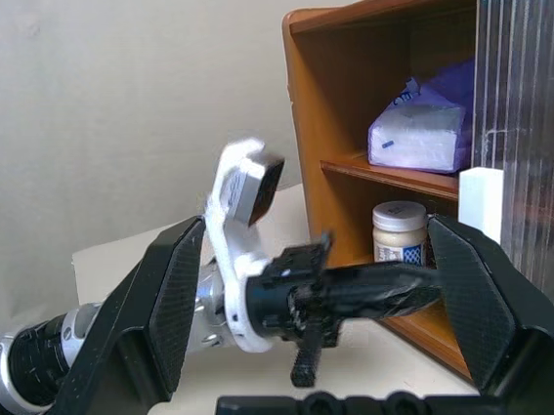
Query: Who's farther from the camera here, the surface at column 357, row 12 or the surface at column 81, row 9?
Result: the surface at column 81, row 9
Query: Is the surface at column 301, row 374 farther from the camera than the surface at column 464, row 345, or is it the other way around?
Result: the surface at column 301, row 374
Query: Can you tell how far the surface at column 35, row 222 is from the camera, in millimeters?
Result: 855 mm
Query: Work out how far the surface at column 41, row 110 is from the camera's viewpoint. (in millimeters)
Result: 814 mm
